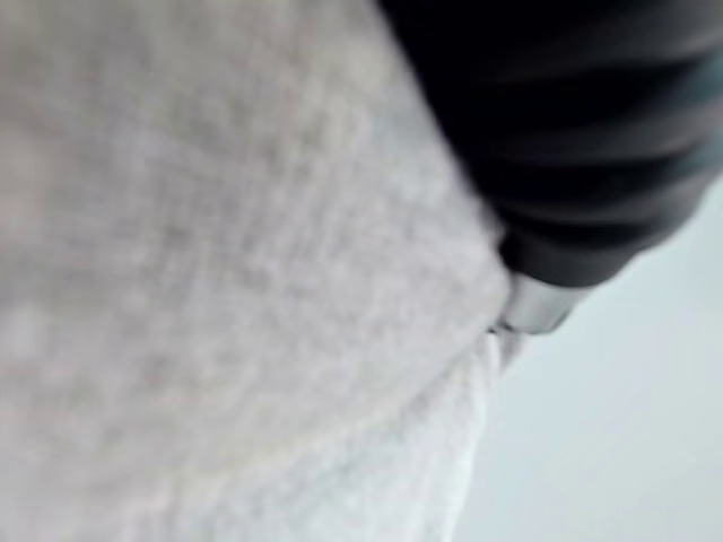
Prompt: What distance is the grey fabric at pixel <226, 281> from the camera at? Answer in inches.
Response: 1.7 in

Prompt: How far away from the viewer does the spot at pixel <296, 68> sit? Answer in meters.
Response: 0.039 m

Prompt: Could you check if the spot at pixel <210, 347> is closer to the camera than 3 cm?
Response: no

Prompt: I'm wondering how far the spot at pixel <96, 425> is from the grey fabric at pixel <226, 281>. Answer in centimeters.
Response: 4.3 cm

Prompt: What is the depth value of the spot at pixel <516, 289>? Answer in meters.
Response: 0.086 m

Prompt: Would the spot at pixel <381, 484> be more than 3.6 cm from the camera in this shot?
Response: yes

